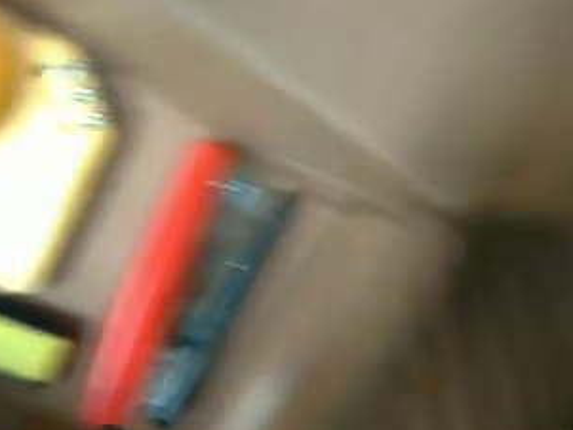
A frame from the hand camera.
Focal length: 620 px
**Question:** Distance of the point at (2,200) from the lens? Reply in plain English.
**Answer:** 20.6 cm or so.

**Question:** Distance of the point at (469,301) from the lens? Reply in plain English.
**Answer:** 25.9 cm or so.

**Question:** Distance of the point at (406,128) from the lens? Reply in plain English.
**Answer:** 14.1 cm or so.

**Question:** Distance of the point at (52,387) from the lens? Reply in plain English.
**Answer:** 21.8 cm or so.

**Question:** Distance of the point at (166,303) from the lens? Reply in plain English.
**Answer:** 21.4 cm or so.

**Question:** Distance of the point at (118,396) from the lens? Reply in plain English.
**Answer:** 21.0 cm or so.

